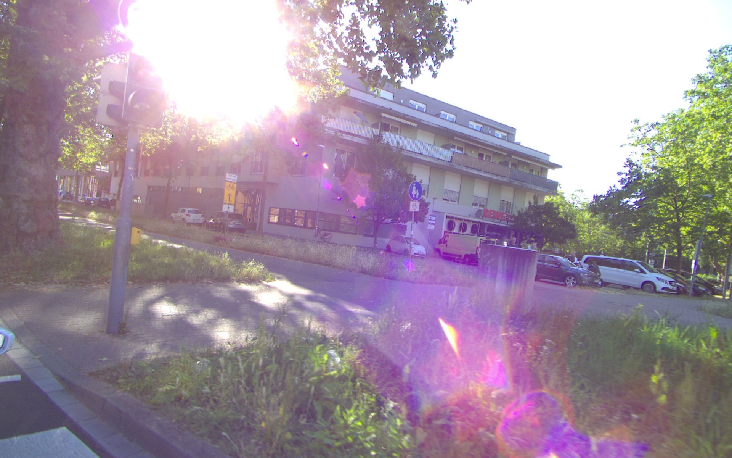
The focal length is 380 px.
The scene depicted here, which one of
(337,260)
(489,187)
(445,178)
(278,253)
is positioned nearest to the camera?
(337,260)

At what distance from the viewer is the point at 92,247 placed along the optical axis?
984 centimetres

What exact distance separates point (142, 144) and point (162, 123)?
17.2 inches

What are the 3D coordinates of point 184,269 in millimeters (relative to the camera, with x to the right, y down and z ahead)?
(-3909, 614, 8016)

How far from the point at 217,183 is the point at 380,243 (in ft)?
66.5

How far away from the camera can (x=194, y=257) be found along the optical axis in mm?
10640

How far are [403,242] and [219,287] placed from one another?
23110 mm

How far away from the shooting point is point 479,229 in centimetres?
3593

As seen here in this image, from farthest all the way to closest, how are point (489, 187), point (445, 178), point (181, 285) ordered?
point (489, 187)
point (445, 178)
point (181, 285)

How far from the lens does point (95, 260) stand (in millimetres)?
7896

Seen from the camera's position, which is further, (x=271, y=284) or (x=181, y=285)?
(x=271, y=284)

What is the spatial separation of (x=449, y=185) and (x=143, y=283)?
3186 cm

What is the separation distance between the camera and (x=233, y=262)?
34.1ft

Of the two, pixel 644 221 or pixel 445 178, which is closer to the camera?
pixel 644 221

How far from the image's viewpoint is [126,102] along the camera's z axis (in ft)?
13.2

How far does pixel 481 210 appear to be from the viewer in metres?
35.9

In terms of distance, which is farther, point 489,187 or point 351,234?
point 489,187

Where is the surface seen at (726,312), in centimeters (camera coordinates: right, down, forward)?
(1330, 262, 1393)

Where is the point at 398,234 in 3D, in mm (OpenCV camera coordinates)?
(2714, -373, 33537)

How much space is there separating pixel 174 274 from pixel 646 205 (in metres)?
32.9

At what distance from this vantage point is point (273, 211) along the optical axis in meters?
33.9

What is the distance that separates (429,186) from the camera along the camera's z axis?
3481 centimetres

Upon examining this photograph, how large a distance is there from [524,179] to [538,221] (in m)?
6.31
